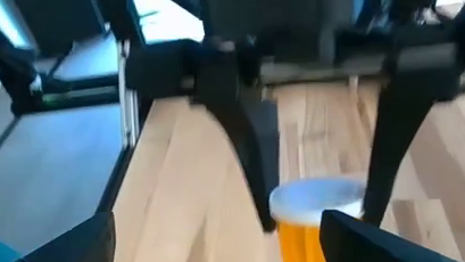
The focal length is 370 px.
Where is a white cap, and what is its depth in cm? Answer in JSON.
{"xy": [306, 196], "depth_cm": 17.3}
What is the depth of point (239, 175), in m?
0.442
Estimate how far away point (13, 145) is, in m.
2.064
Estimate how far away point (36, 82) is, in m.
0.659
